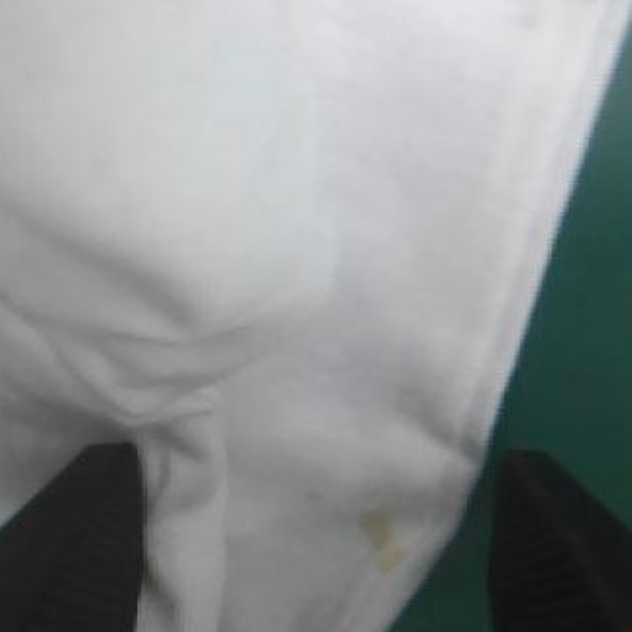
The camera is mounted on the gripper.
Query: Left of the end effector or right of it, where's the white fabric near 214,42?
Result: It's left for the white fabric near 214,42.
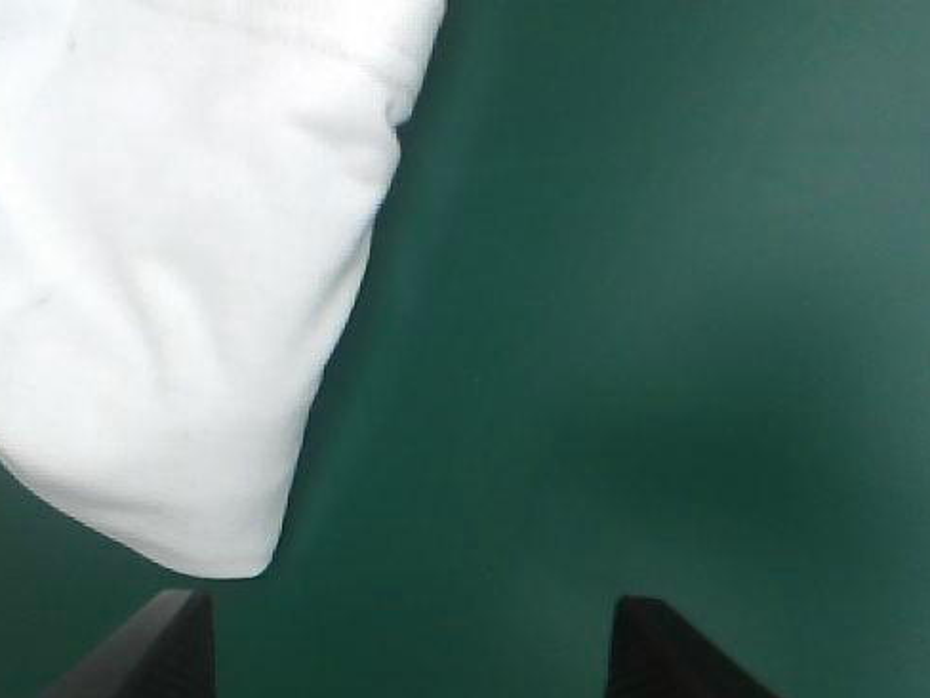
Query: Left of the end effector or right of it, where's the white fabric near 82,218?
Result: It's left for the white fabric near 82,218.
